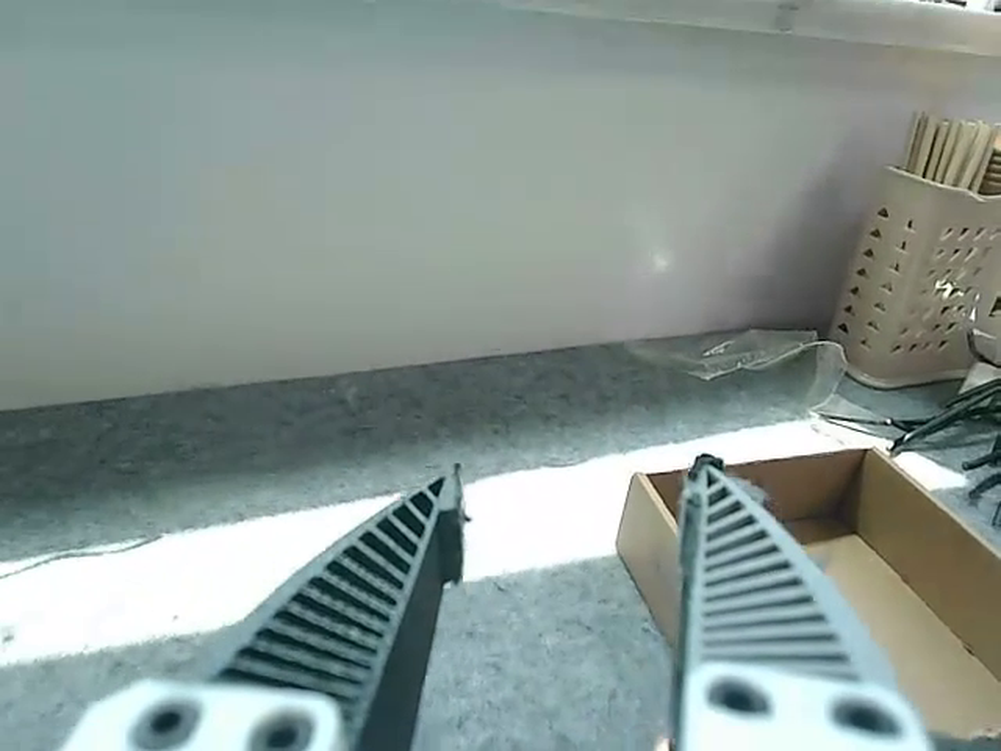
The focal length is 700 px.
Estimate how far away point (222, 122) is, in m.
0.39
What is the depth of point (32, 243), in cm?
38.8
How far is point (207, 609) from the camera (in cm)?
31.8
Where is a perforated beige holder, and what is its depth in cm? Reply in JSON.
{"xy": [923, 252], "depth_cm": 51.2}
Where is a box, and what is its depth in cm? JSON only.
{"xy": [900, 524], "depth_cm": 37.4}
